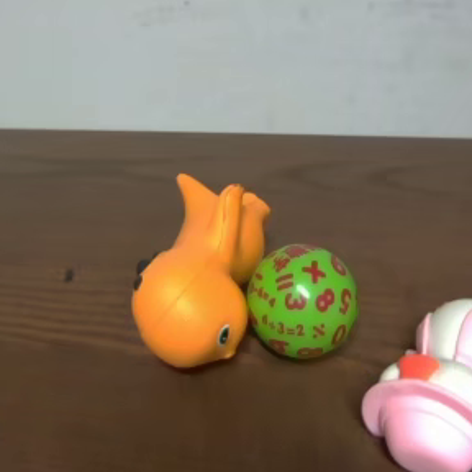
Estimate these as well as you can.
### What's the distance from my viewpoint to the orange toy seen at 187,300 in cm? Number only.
29.5

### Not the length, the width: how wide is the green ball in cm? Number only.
6.2

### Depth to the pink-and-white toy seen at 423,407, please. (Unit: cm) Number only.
24.4

